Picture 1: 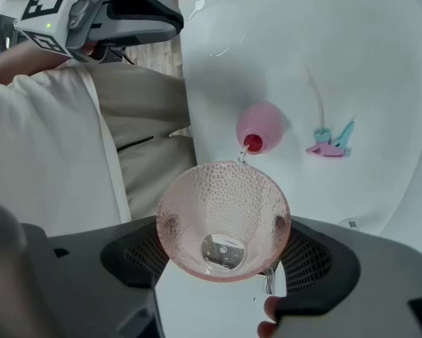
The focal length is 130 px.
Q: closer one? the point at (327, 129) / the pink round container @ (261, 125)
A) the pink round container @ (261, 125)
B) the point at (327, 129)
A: A
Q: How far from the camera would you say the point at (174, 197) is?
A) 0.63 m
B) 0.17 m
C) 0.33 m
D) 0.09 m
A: D
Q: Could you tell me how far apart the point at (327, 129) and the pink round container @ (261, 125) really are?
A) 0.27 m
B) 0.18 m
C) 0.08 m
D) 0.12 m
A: B
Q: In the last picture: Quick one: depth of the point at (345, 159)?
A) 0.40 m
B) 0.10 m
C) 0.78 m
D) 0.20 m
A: D
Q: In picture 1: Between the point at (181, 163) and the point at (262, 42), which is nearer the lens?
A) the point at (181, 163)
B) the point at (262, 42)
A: B
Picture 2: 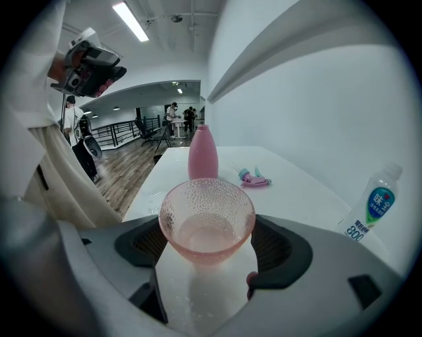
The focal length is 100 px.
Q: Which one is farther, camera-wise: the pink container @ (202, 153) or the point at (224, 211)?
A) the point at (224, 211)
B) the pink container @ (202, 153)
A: B
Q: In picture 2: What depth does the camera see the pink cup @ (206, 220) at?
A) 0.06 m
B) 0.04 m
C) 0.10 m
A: C
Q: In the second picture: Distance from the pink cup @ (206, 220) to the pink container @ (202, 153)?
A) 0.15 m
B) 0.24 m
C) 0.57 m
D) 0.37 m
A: A
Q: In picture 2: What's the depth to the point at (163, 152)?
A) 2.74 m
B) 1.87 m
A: A
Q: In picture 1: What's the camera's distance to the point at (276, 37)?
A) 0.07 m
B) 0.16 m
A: B
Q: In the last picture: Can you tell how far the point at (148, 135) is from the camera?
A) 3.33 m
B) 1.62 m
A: A
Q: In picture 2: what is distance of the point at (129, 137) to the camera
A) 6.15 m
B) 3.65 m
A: B
